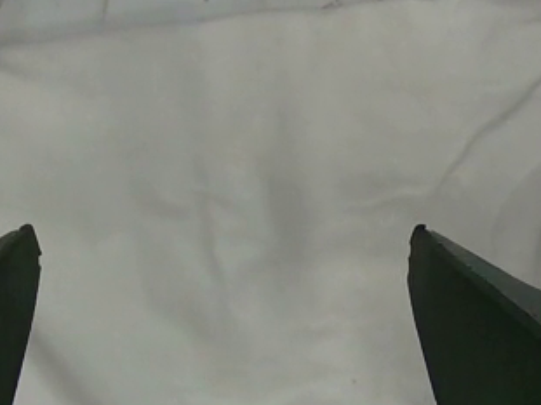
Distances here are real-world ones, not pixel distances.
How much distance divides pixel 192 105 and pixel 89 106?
0.05 m

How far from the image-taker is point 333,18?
33.8cm

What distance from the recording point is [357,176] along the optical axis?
33.4cm

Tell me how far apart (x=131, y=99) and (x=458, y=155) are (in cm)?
16.3

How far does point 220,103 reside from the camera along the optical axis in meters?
0.34

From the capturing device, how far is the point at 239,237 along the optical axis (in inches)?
12.94

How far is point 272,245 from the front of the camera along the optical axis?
1.080 feet

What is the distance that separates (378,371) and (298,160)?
4.19 inches

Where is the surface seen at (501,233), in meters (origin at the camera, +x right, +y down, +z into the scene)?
(0.111, 0.015, 0.334)

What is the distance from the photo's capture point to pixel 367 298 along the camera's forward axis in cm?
33.1

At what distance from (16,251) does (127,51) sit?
8.71 inches

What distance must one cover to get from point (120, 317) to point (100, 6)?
6.18 inches

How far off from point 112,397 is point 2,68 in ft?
0.56

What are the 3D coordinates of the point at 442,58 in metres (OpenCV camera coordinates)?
(0.085, -0.072, 0.338)

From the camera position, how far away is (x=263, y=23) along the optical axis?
338 millimetres

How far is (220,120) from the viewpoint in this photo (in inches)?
13.16

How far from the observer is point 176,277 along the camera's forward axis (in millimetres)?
328

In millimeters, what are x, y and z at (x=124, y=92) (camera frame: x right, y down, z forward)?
(-73, -55, 335)
